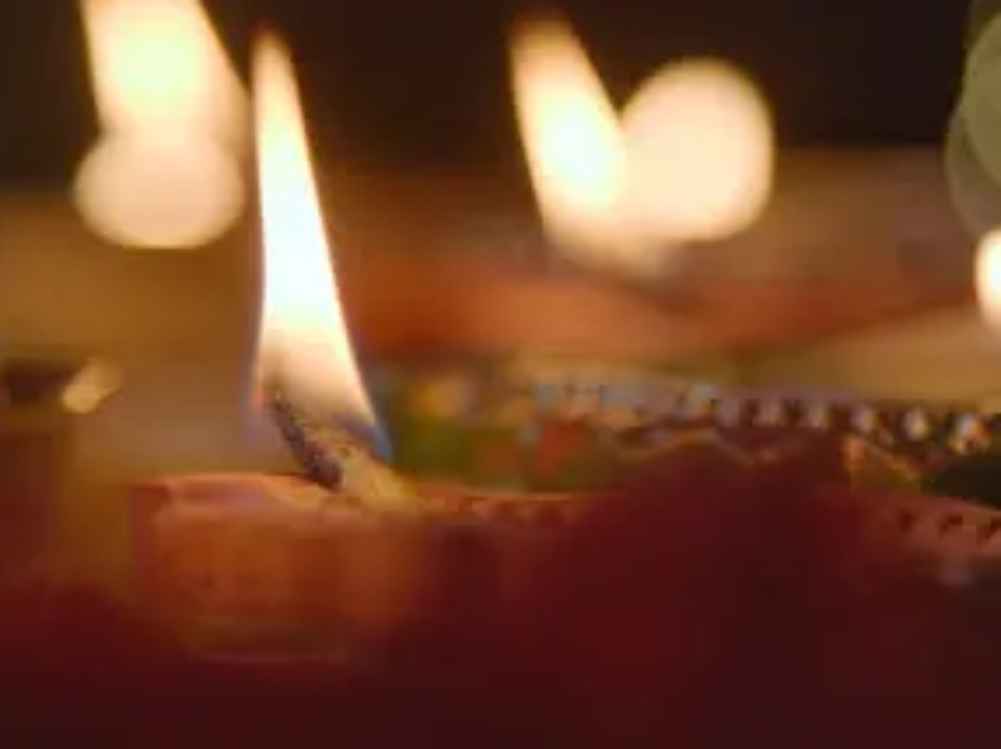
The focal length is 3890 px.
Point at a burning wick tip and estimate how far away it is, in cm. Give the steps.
Location: (341, 453)
Opposite edges: (264, 397), (411, 502)
Size in the image = sqrt((411 - 264)^2 + (502 - 397)^2) = 181 px
True size: about 1.1 cm
Depth = focal length * true size / size in the image = 3890 * 1.1 / 181 = 23.6 cm
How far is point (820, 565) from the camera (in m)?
0.219
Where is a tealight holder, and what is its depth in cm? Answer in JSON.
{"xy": [894, 453], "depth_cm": 25.5}
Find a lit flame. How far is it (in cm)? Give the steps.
Location: (299, 257)
Opposite edges: (264, 40), (327, 411)
Size in the image = sqrt((327 - 264)^2 + (411 - 40)^2) = 376 px
True size: about 2.6 cm
Depth = focal length * true size / size in the image = 3890 * 2.6 / 376 = 26.9 cm
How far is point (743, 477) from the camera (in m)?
0.221
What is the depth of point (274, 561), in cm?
22.3
